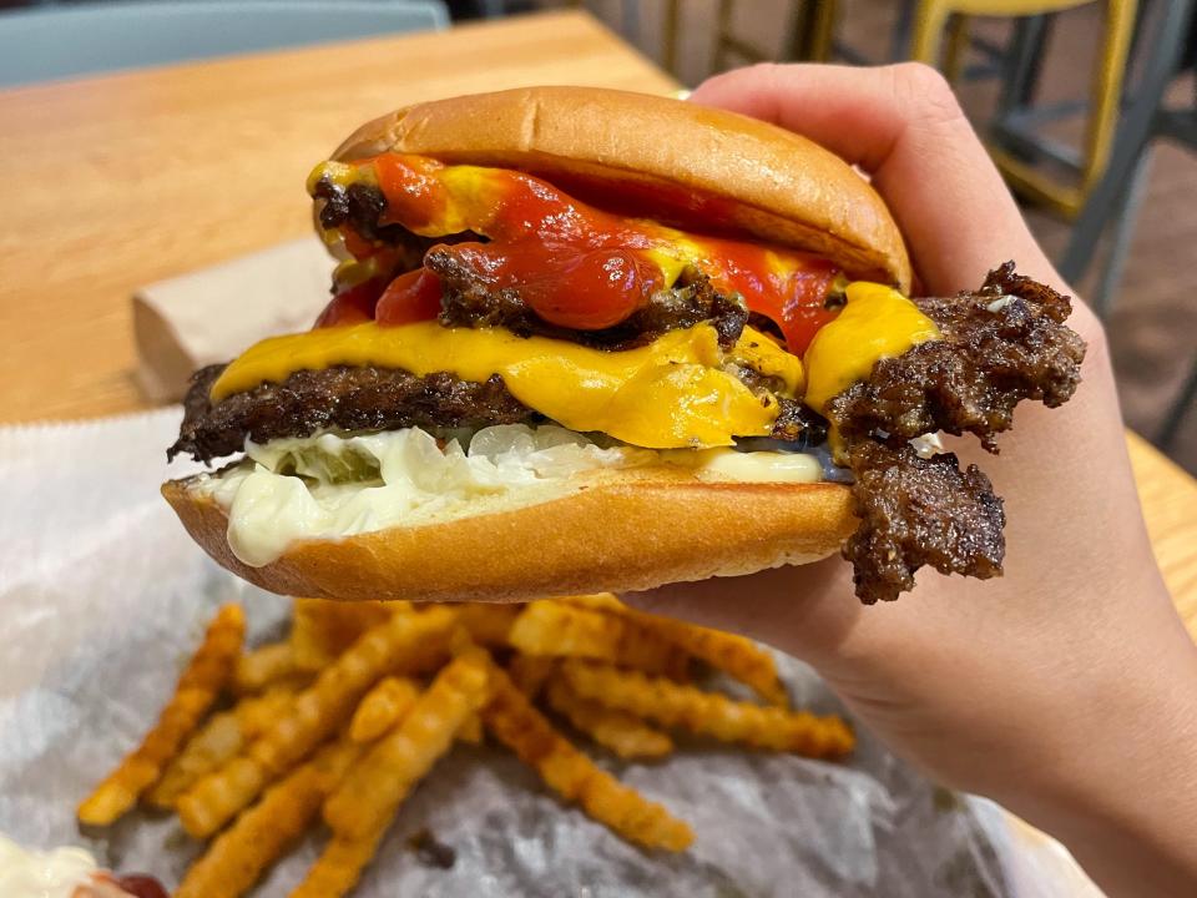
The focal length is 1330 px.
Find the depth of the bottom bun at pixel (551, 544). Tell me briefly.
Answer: Roughly 203 mm.
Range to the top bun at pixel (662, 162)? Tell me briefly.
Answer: Depth: 210 mm.
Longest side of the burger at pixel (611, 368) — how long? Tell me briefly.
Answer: close to 141 mm
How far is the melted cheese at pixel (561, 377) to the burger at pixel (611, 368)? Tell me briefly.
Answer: About 8 mm, straight-line.
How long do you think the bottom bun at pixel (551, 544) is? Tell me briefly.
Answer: Approximately 98 mm.
